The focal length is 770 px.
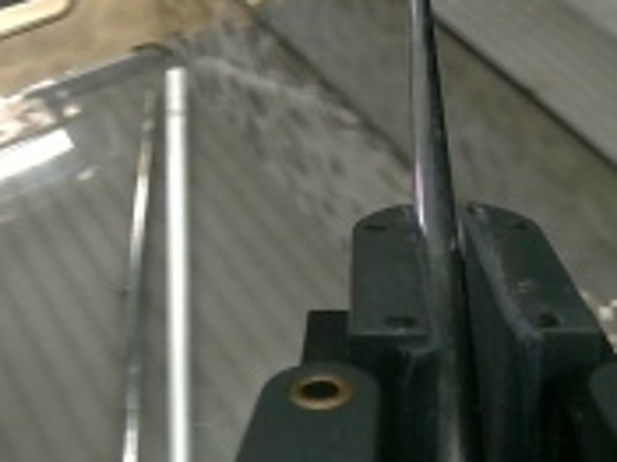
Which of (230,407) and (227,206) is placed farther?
(227,206)

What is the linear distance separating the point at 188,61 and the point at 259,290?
124 millimetres

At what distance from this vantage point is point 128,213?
0.997 feet

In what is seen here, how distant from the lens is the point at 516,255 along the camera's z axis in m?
0.09

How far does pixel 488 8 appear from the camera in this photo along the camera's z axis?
39.8 cm

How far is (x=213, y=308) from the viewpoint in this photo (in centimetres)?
27.6

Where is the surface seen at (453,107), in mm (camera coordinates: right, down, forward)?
(54, -45, 277)

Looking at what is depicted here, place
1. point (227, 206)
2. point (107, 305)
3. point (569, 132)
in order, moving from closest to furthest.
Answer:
point (569, 132) → point (107, 305) → point (227, 206)

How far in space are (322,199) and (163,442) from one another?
0.10 metres

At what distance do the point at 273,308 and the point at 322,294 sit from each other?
0.02 m

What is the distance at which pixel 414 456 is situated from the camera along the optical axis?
0.255 feet

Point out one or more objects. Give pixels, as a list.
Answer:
- thin metal chopstick (428, 199)

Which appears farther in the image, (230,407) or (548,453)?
(230,407)

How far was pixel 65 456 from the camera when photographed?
240 millimetres

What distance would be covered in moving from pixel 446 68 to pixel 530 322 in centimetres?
20.8

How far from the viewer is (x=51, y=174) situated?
0.32m

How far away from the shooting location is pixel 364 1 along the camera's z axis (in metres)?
0.30

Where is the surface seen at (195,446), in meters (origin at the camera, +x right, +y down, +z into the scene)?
(-0.034, 0.067, 0.243)
